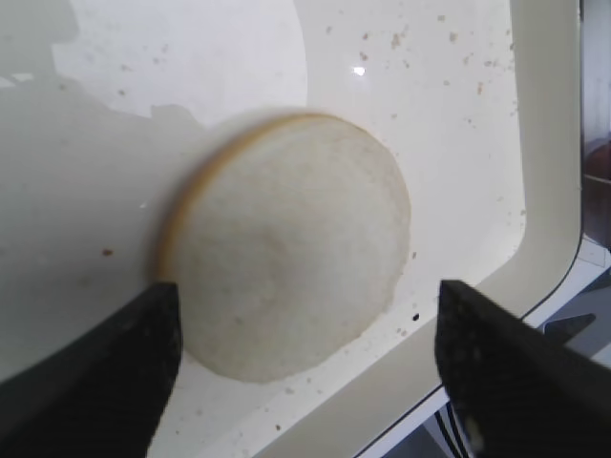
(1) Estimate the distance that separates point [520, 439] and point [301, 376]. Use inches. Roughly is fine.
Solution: 5 inches
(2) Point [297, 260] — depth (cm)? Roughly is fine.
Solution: 17 centimeters
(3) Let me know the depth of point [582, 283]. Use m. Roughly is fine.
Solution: 0.30 meters
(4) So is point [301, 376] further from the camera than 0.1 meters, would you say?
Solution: yes
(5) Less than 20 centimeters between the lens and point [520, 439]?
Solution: yes
